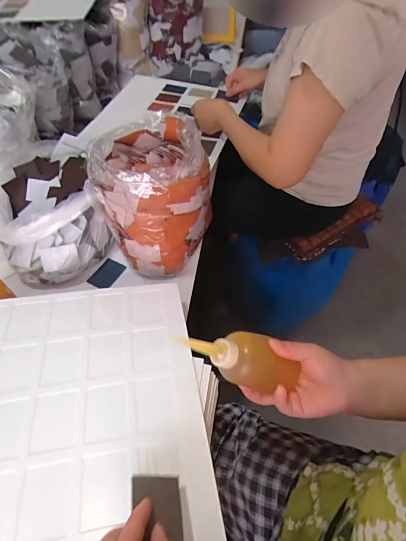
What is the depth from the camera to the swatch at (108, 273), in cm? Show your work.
Edge pixels: (118, 262), (95, 287)
Real size across the view ≈ 6.6 cm
Apparent size = √((118 - 95)² + (287 - 262)²) = 34 px
Focal length ≈ 350 px
Depth = focal length · real size / apparent size = 350 · 6.6 / 34 = 67.9 cm
